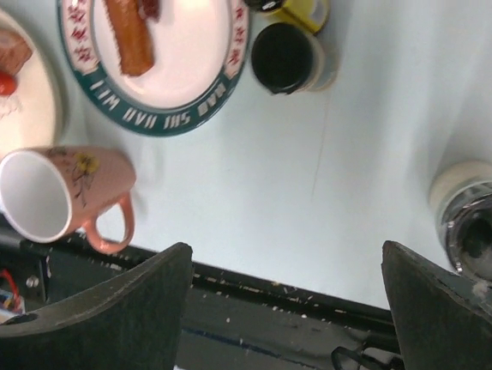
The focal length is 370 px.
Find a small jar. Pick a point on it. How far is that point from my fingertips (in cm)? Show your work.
Where the fingertips would meet: at (286, 250), depth: about 14.9 cm
Small jar: at (293, 63), depth: about 22.2 cm
Ahead = object depth - fingertip depth = 22.2 - 14.9 = 7.3 cm
Right of the fingertips: about 0.4 cm
Down from the fingertips: about -10.4 cm
Straight-line distance = sqrt(ahead^2 + right^2 + down^2) = sqrt(7.3^2 + 0.4^2 + (-10.4)^2) = 12.7 cm
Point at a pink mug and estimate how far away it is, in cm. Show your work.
Position in the image: (76, 178)
Opposite edges: (63, 235), (66, 147)
Size in pixels = sqrt((66 - 63)^2 + (235 - 147)^2) = 88 px
Actual size: about 7.8 cm
Distance from the camera = focal length * actual size / size in pixels = 370 * 7.8 / 88 = 32.8 cm
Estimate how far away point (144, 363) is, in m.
0.100
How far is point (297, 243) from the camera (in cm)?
37.2
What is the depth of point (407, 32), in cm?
29.1
